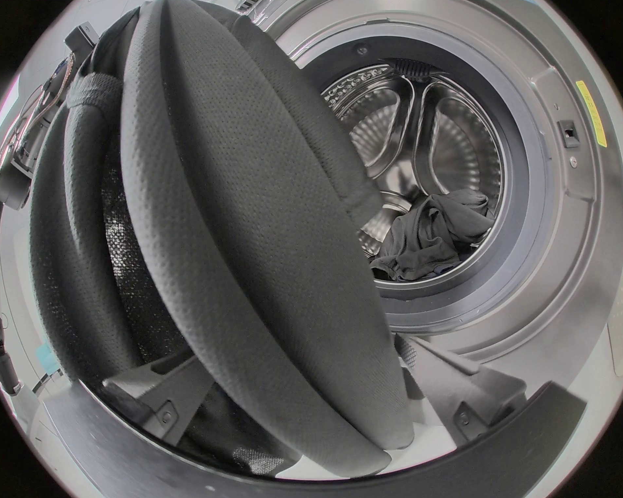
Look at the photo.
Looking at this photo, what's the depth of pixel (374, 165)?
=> approximately 373 millimeters
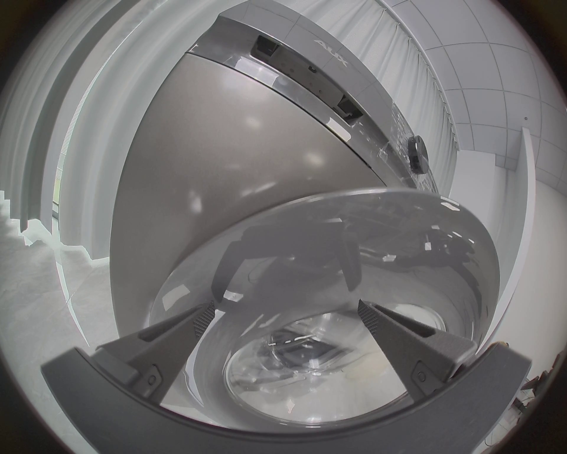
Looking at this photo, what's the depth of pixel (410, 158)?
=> approximately 170 millimeters
